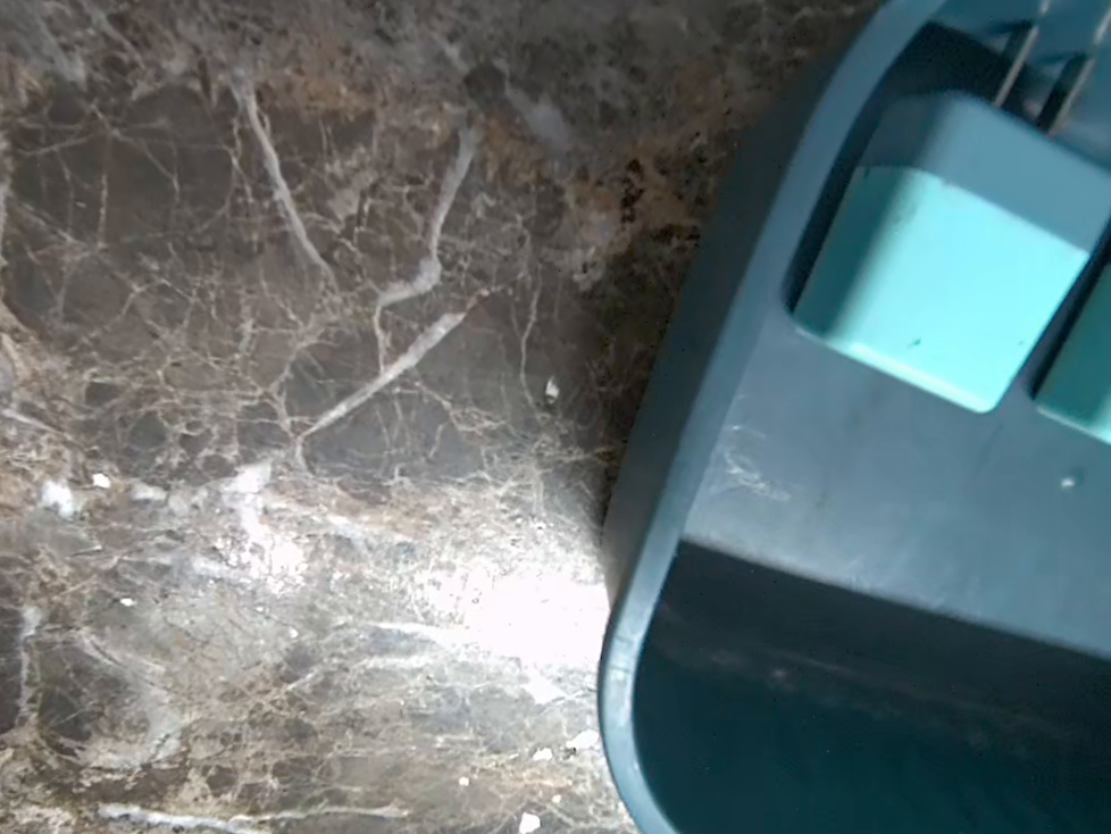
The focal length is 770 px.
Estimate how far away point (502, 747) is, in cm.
20.7
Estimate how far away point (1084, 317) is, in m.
0.165
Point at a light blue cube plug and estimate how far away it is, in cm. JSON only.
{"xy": [972, 214], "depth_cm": 13.6}
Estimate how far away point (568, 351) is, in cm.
16.8
